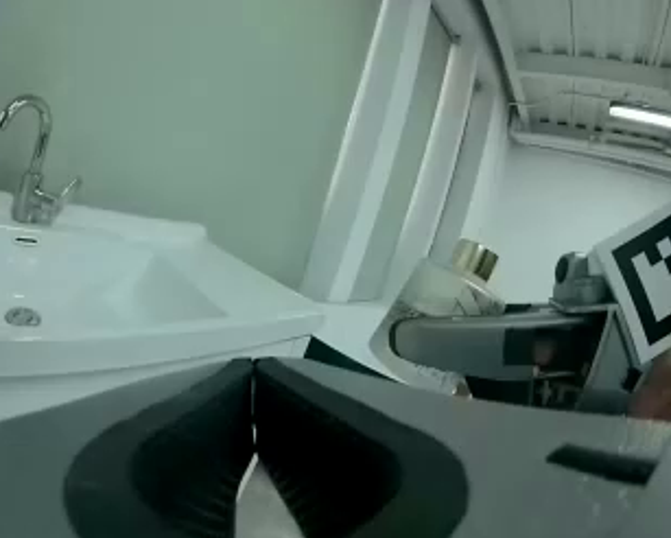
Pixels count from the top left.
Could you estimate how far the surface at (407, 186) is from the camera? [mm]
2367 millimeters

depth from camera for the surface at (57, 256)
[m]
0.523 meters

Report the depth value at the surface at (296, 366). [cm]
10.6 centimeters

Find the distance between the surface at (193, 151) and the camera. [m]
0.954 meters

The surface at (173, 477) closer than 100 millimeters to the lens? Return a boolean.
True

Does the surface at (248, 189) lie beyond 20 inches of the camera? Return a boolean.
True

